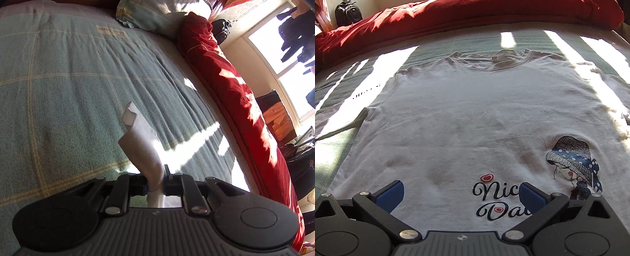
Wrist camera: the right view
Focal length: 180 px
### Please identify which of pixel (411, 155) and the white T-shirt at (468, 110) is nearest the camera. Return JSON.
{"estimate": "pixel (411, 155)"}

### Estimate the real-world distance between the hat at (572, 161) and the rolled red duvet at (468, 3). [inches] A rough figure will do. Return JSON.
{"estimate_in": 26}

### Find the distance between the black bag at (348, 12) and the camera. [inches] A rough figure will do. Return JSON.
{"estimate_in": 45}

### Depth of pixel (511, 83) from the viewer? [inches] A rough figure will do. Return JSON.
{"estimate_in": 12}

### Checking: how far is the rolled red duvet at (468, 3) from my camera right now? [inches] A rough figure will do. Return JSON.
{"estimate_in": 23}

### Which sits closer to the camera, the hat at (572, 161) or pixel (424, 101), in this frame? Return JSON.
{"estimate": "hat at (572, 161)"}

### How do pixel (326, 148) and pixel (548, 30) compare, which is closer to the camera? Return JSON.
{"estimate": "pixel (326, 148)"}

